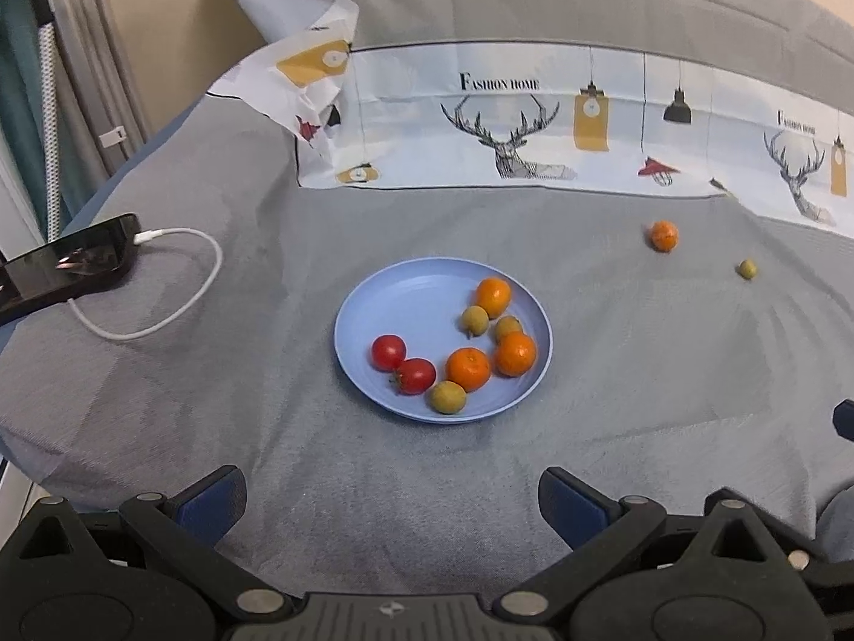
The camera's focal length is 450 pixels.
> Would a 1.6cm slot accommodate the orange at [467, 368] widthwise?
no
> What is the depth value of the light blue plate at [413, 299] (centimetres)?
44.8
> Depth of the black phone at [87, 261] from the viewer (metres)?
0.268
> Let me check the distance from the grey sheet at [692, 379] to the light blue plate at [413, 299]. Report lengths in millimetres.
293
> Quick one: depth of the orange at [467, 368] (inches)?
14.5
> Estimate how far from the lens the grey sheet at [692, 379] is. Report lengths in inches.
14.6
